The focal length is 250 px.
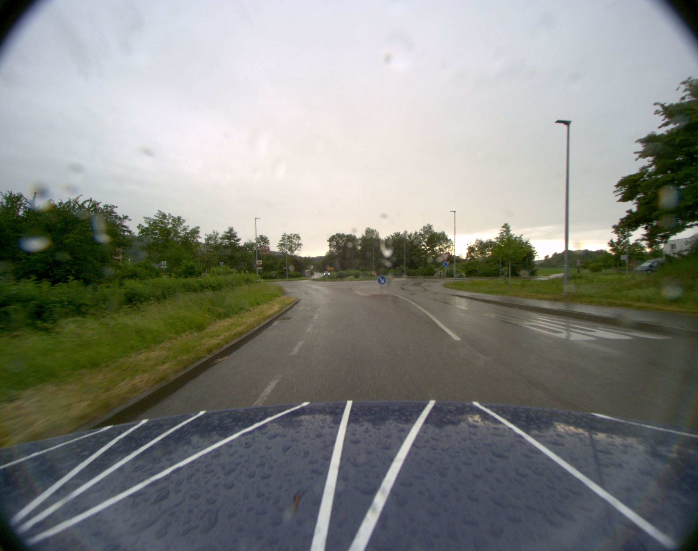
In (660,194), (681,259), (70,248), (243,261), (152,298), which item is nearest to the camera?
(152,298)

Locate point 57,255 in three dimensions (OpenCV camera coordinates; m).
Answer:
(-17.91, -1.42, 15.00)

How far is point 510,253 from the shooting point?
19239 mm

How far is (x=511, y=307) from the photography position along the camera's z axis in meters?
10.9

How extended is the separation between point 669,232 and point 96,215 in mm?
35969

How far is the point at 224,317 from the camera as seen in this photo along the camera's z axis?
8.09 m

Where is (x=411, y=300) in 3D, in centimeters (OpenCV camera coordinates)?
(348, 128, 1394)

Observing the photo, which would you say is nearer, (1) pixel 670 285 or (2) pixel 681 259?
(1) pixel 670 285

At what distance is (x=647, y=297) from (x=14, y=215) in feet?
108

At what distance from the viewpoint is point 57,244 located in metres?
15.2

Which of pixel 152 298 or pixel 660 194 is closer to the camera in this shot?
pixel 152 298

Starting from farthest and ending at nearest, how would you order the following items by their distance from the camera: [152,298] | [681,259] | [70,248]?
1. [70,248]
2. [681,259]
3. [152,298]

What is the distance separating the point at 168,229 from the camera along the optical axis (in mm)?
49505

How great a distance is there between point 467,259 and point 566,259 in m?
53.8

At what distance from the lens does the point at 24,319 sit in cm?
477

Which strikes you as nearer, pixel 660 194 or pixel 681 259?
pixel 681 259

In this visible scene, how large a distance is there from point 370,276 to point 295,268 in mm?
47348

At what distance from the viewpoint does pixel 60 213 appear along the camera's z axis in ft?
51.5

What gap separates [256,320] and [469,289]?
675 inches

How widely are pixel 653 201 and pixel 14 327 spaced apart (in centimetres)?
2360

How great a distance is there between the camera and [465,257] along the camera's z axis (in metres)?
61.9

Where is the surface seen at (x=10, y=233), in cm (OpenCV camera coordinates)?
(-2005, -266, 1445)

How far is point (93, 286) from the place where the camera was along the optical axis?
16.7 m
